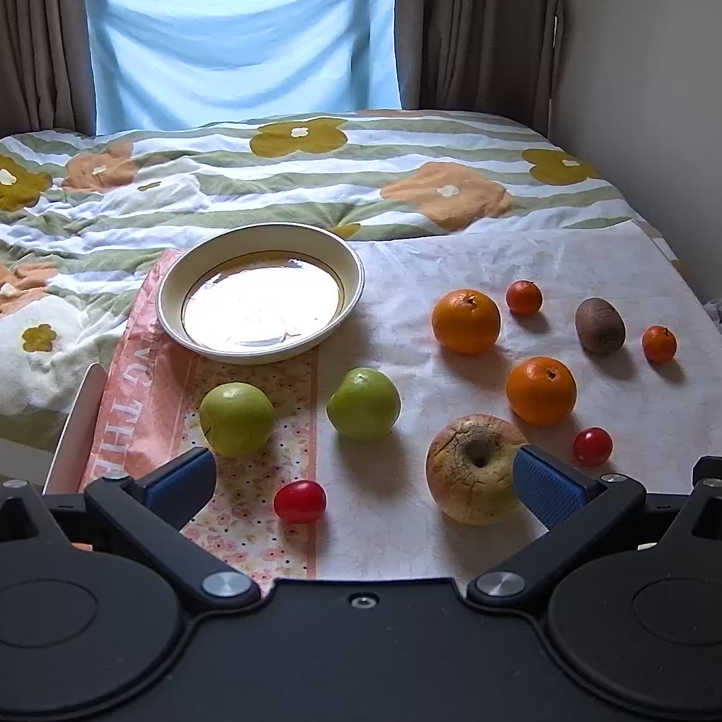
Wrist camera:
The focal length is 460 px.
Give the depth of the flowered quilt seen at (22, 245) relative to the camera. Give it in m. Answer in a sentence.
Along the camera's viewing axis, the flowered quilt seen at (22, 245) is 0.857 metres out.
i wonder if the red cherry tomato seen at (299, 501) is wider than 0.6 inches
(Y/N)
Y.
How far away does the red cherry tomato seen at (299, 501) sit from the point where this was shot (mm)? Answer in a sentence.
In camera coordinates, the red cherry tomato seen at (299, 501) has a depth of 291 millimetres.
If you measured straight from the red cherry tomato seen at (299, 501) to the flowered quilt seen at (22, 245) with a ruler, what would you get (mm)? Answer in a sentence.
The straight-line distance between the red cherry tomato seen at (299, 501) and the flowered quilt seen at (22, 245) is 1008 millimetres.
